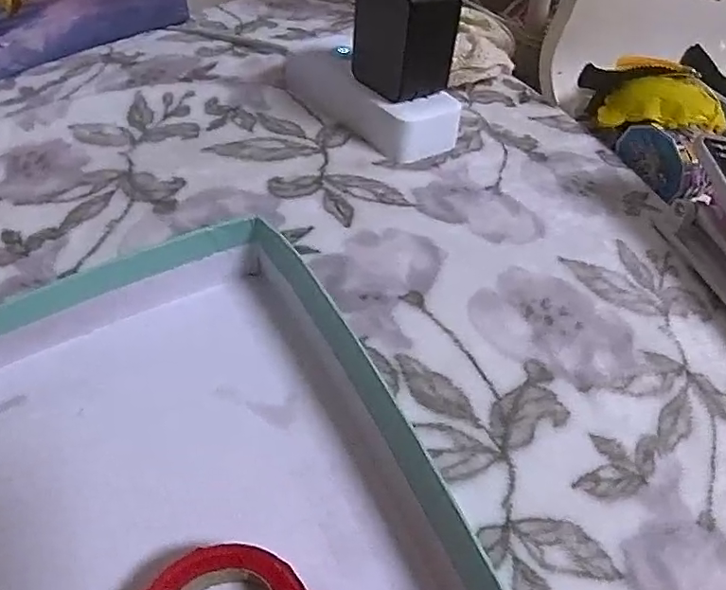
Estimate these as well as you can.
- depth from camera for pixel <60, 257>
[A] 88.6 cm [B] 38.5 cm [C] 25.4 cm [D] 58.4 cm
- [C] 25.4 cm
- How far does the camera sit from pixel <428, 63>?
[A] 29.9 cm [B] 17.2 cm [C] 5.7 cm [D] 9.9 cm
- [A] 29.9 cm
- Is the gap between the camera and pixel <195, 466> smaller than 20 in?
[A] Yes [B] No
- [A] Yes
